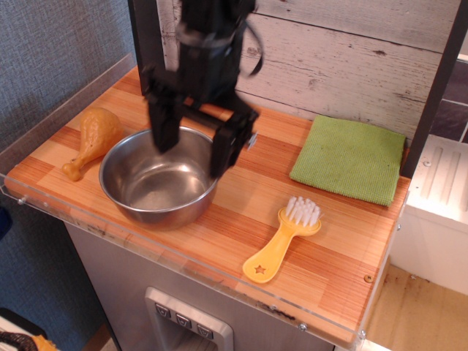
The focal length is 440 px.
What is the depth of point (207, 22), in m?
0.29
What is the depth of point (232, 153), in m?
0.34
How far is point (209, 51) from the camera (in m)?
0.30
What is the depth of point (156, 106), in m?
0.35
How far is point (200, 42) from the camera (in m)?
0.29
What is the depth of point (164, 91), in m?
0.35
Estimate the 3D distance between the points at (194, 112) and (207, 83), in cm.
3.6
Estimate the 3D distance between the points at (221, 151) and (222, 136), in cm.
1.3
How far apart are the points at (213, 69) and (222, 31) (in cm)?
2.6
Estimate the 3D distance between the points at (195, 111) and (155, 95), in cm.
3.5
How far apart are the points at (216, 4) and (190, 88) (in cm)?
6.7
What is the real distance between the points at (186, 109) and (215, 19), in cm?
8.2
